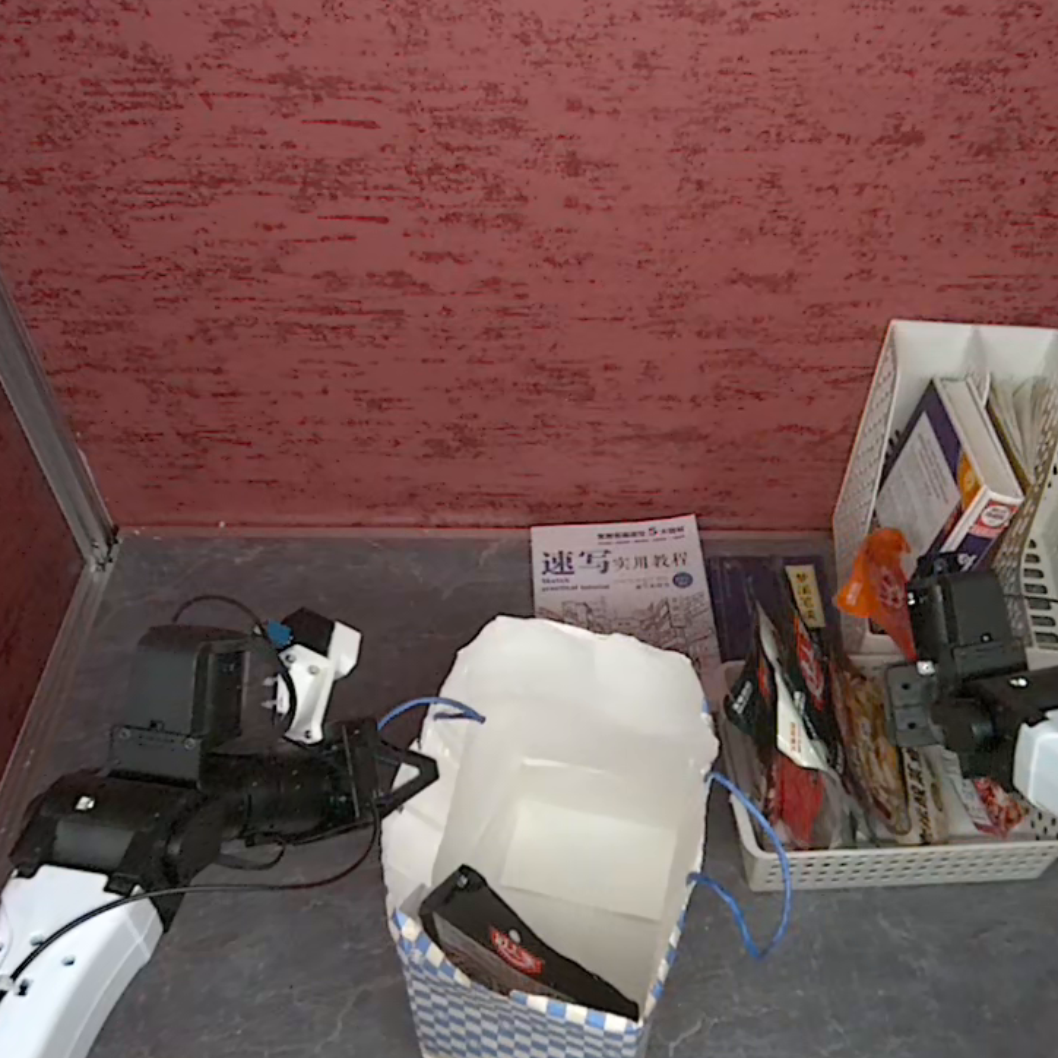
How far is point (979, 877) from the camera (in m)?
0.943
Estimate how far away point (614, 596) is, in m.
1.168
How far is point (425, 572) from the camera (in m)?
1.208
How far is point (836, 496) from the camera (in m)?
1.235
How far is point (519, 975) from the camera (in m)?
0.722
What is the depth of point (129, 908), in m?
0.492
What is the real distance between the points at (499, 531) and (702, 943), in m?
0.559
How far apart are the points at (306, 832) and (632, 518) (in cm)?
67.4
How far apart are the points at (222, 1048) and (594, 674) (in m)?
0.432
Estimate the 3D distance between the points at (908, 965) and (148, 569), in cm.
89.7
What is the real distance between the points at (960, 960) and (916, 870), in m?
0.085
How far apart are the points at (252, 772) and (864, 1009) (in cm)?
56.3
